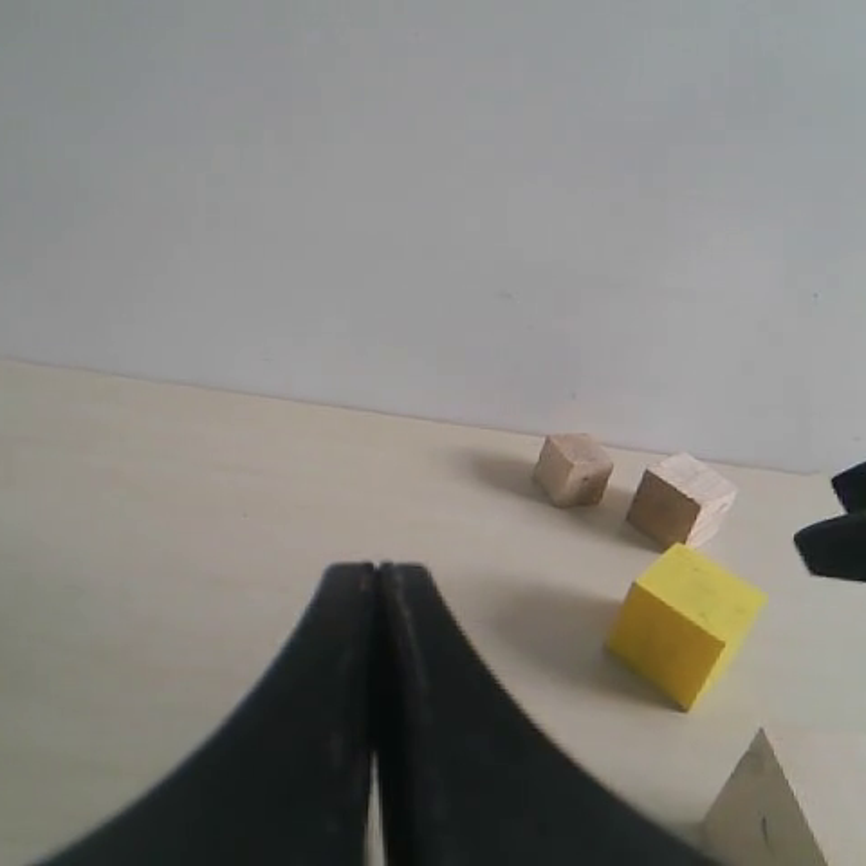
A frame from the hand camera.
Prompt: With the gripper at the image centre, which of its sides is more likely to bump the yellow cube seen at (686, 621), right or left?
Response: right

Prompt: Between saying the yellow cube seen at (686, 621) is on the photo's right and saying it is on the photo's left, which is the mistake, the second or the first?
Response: the second

